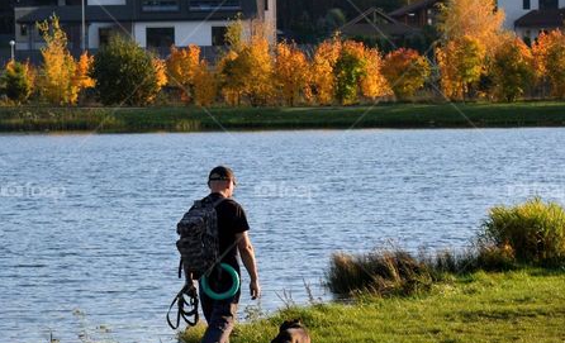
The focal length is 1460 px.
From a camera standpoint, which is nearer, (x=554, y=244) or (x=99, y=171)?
(x=554, y=244)

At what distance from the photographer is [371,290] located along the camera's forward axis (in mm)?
23055

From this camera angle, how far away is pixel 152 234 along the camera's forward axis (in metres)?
37.7

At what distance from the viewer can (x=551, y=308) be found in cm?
1883

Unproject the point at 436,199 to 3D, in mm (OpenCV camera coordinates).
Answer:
(4803, 871, 45660)

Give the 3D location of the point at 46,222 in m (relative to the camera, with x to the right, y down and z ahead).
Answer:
(-6.91, 1.48, 42.59)

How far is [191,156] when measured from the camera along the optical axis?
70.5 m

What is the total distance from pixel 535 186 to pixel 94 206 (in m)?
14.4

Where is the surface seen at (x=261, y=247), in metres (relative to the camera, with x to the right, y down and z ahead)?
(-0.48, 1.73, 33.23)

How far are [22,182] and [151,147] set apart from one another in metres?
18.9

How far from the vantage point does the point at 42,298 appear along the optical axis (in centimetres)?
2653

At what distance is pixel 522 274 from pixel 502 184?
89.4 ft

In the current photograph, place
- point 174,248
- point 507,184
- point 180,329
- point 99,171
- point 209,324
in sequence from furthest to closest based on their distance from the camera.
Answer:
point 99,171 > point 507,184 > point 174,248 > point 180,329 > point 209,324

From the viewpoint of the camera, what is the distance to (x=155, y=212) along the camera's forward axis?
44.5 metres

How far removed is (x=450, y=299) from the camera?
20.6 metres

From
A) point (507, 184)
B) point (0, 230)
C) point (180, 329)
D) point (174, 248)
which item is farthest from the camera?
point (507, 184)

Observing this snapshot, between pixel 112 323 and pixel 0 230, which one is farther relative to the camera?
pixel 0 230

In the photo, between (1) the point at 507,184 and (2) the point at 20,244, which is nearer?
(2) the point at 20,244

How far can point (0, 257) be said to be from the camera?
33.6m

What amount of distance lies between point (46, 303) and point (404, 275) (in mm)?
6578

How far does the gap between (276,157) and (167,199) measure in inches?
789

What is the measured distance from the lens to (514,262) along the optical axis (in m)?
24.0

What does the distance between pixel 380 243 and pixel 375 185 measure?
19.6 metres
